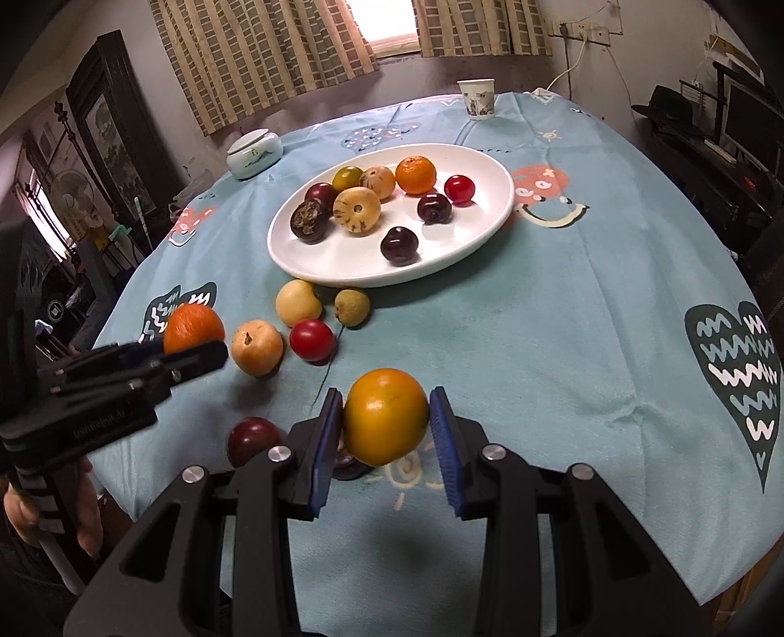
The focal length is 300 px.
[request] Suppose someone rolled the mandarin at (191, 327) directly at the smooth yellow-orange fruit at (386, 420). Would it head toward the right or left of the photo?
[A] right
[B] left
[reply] [A] right
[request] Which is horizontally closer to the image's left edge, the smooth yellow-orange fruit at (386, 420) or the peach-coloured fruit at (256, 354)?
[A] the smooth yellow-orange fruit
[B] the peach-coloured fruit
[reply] [B] the peach-coloured fruit
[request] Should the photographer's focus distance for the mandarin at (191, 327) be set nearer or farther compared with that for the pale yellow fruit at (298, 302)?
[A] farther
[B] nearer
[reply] [B] nearer
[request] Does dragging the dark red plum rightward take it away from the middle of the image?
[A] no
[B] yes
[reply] [A] no
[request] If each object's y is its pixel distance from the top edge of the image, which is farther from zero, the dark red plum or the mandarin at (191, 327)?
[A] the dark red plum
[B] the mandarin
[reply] [A] the dark red plum
